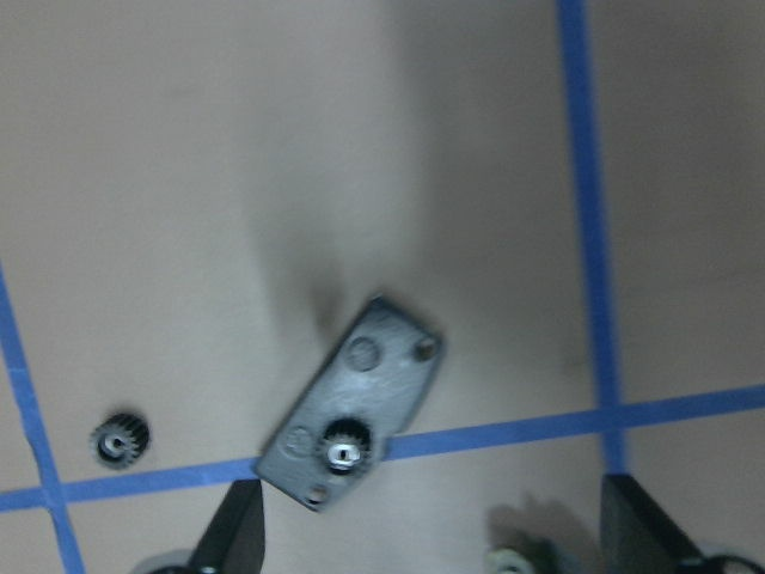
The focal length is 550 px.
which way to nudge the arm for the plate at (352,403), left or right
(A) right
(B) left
(B) left
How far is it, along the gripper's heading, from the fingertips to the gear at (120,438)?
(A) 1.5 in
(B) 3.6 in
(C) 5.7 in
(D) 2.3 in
(B) 3.6 in
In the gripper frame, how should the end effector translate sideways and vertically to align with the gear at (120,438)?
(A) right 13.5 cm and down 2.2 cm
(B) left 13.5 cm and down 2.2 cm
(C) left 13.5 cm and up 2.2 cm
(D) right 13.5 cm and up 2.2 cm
(B) left 13.5 cm and down 2.2 cm
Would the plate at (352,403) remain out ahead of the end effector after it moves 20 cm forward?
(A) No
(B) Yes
(A) No
